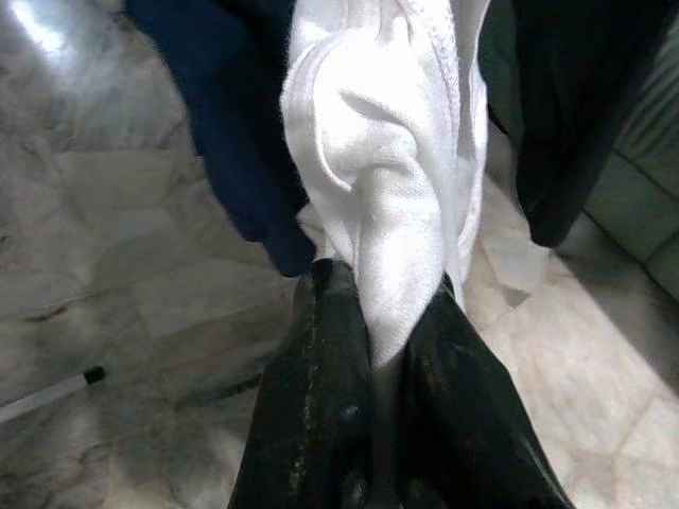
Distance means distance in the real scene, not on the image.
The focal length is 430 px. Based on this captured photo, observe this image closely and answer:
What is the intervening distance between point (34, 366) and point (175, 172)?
0.521m

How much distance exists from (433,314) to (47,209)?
1.195 m

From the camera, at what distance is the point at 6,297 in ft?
2.939

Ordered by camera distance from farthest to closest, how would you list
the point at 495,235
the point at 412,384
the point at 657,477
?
the point at 495,235, the point at 657,477, the point at 412,384

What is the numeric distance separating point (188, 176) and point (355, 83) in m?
1.064

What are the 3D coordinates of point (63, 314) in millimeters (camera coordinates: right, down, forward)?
(-568, 123, 865)

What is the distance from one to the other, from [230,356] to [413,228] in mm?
803

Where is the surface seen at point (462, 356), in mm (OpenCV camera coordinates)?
(17, 14, 60)

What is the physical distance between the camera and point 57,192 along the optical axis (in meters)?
1.046

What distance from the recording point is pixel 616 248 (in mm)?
910

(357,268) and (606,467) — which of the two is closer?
(357,268)

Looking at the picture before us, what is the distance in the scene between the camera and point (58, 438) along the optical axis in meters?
0.765

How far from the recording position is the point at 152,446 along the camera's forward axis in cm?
74.2

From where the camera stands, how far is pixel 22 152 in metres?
1.140

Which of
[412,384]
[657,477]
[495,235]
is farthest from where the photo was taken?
[495,235]

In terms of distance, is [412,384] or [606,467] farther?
[606,467]

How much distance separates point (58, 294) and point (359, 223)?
101.0 cm

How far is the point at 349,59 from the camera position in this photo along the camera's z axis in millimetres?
81

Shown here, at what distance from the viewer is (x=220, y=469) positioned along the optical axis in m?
0.713

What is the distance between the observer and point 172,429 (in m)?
0.756

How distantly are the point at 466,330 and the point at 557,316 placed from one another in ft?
2.874

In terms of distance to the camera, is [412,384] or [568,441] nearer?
[412,384]

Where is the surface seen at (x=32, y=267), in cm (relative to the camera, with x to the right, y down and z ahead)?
(-67.5, 3.0, 92.6)
